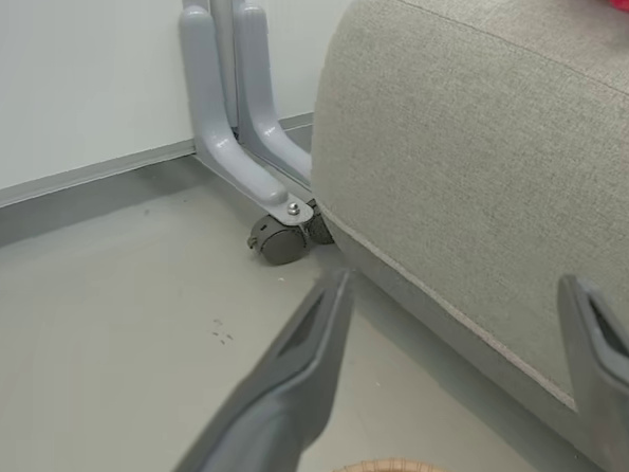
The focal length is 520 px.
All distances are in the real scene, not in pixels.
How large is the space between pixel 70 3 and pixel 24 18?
0.04m

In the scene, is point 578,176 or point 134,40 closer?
point 578,176

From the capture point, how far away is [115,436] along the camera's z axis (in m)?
0.47

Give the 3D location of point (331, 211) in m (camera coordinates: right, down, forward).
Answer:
(0.018, -0.025, 0.526)

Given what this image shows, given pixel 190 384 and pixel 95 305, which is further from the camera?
pixel 95 305

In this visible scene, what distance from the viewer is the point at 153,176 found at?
2.549ft

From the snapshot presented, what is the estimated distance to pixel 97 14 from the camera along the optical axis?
58.2cm

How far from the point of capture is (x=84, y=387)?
50.6 cm

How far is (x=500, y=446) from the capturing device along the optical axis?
44.8 centimetres

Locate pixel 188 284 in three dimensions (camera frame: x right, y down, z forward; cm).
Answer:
(-13.4, 5.4, 61.3)

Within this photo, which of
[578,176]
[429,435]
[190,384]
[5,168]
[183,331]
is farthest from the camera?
[5,168]

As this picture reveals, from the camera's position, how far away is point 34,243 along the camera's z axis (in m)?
0.66

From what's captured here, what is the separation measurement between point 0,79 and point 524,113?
0.49 m

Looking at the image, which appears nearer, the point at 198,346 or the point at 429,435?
the point at 429,435

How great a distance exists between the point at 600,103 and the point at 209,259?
18.59 inches

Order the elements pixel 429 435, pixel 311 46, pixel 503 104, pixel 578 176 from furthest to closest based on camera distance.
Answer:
pixel 311 46 → pixel 429 435 → pixel 503 104 → pixel 578 176

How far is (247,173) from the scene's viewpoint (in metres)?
0.67

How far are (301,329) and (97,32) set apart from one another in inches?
23.12

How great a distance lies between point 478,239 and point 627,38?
169 mm

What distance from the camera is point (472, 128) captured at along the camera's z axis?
0.35m

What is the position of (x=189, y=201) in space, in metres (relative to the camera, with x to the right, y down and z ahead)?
(-0.158, -0.044, 0.738)

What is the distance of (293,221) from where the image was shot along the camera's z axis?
61.9cm

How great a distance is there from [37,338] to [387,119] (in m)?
0.39
